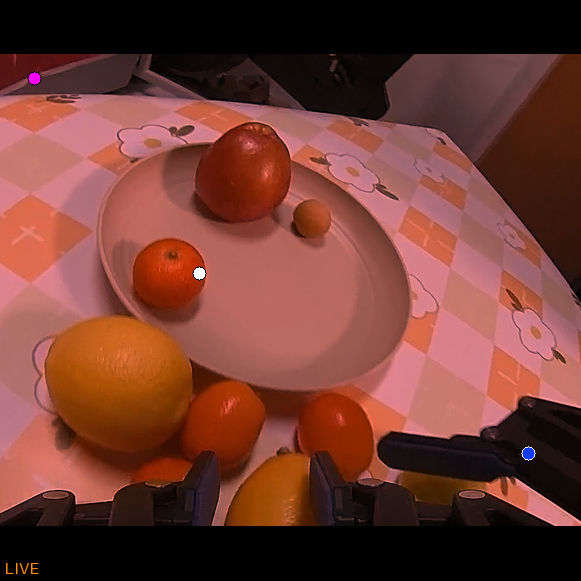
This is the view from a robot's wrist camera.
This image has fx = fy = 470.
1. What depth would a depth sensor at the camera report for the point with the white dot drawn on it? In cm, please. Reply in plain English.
I'd say 24.0 centimetres.
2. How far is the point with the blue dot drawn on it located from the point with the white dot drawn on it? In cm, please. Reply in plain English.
About 17.8 centimetres.
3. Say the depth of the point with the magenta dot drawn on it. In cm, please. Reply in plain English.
It's 83.3 centimetres away.
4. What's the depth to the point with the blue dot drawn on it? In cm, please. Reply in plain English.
It's about 15.8 centimetres away.
